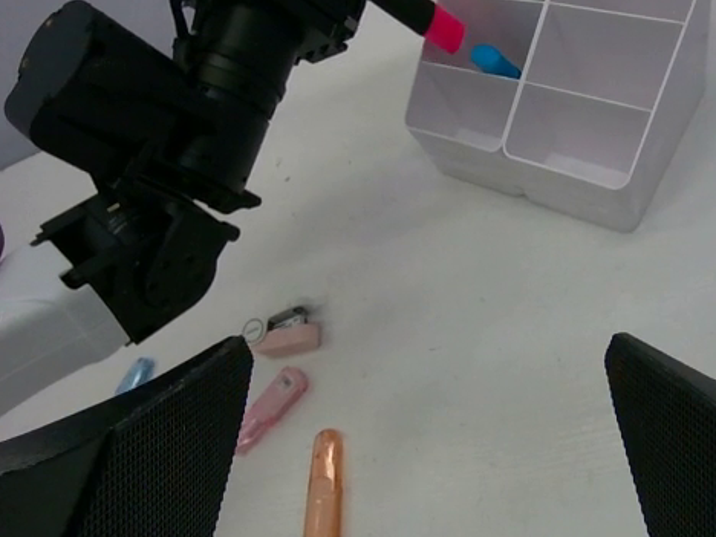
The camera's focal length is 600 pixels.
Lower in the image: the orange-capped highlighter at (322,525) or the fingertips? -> the orange-capped highlighter at (322,525)
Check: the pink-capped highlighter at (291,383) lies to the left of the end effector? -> yes
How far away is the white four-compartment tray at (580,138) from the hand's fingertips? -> approx. 324 millimetres
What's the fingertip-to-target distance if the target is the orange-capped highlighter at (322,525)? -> approx. 339 millimetres
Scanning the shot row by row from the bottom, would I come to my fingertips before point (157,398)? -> no
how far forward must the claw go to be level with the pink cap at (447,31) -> approx. 324 millimetres
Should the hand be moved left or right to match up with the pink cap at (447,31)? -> right
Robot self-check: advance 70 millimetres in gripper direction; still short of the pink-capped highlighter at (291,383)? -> yes
